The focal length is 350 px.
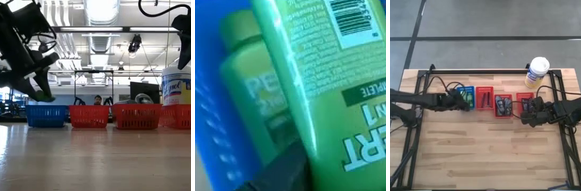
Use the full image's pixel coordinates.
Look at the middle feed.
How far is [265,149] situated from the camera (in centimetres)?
15.6

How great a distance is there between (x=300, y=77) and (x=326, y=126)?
0.01 metres

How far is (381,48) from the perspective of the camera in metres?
0.09

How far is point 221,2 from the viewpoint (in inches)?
7.62

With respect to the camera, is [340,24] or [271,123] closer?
[340,24]

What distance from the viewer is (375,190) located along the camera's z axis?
0.263 ft

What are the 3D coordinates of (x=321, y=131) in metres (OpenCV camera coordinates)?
(0.008, 0.009, 0.086)

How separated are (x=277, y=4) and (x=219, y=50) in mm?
100

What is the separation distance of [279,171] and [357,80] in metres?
0.03

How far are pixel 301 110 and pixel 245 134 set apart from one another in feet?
0.30

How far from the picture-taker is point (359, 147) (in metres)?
0.08

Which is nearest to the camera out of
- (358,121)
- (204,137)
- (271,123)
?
(358,121)

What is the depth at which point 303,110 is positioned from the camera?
0.09 meters

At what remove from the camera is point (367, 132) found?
83 millimetres

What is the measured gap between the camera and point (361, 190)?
81 mm

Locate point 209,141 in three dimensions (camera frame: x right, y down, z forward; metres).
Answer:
(-0.027, 0.016, 0.125)

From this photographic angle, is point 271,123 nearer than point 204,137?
No

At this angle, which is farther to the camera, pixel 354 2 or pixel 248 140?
pixel 248 140

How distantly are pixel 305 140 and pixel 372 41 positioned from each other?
0.03 meters

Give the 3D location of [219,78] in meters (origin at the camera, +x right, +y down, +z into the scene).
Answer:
(-0.035, -0.009, 0.183)

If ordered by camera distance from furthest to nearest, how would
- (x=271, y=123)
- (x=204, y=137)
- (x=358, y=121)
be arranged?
(x=271, y=123), (x=204, y=137), (x=358, y=121)

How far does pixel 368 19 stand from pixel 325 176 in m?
0.04

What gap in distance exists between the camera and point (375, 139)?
0.272 ft
